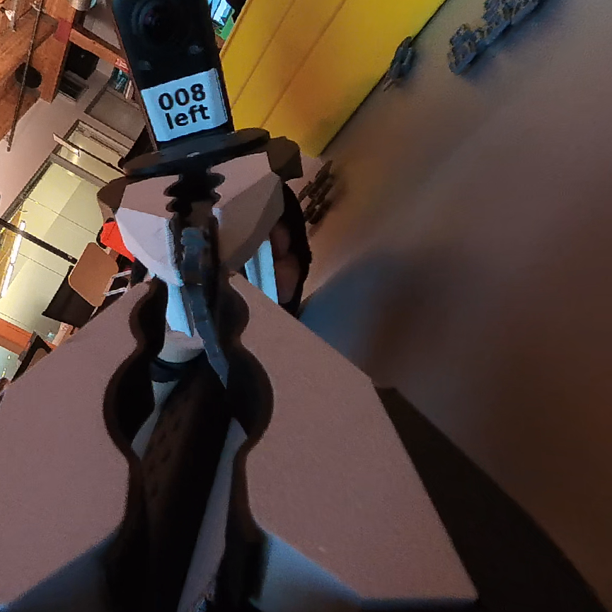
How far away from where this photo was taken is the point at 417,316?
0.20 metres

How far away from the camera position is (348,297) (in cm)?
26.1

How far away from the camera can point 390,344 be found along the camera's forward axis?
0.21 m

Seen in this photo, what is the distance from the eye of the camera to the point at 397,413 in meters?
0.10

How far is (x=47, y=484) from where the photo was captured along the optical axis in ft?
0.23

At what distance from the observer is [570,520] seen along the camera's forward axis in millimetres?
117

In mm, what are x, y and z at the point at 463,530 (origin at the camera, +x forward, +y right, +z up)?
(76, 19, -29)

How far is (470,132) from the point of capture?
0.24 m

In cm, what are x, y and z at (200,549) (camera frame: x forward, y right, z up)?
(25.6, -5.1, -11.5)

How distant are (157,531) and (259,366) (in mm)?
205

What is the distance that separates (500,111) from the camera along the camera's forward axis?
0.758 feet

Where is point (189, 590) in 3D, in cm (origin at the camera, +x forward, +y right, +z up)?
(24.4, -5.4, -12.9)

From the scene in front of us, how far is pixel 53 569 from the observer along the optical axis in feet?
0.20
